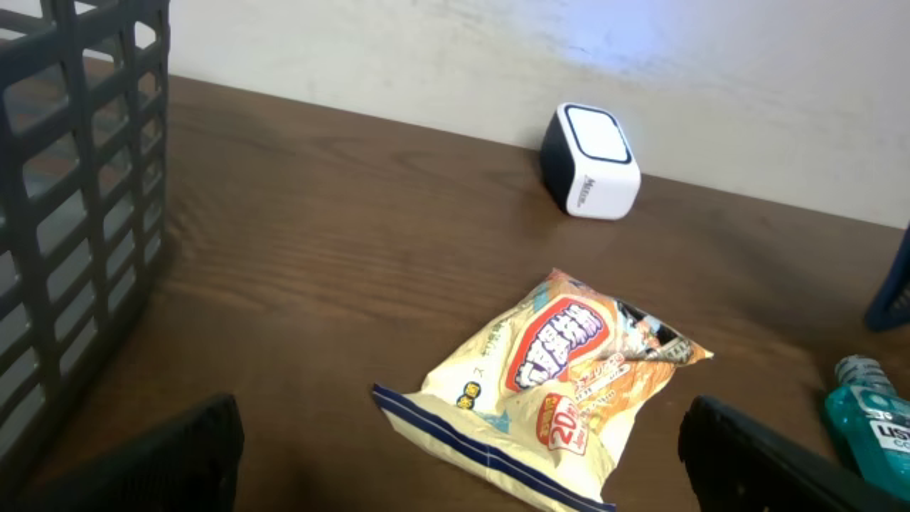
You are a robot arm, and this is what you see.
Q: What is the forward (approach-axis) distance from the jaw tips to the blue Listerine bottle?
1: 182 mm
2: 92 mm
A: 1
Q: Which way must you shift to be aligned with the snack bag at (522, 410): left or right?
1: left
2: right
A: 2
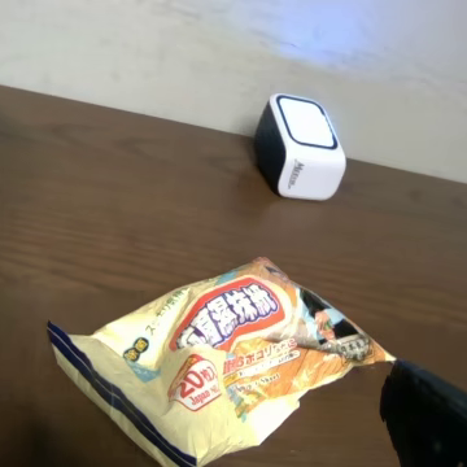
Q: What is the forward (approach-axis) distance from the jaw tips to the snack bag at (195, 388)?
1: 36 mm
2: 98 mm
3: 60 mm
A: 2
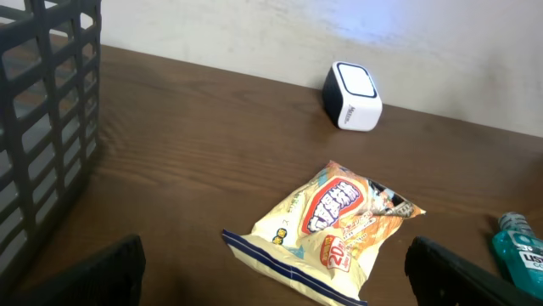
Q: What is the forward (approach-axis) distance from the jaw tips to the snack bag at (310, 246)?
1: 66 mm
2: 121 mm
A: 2
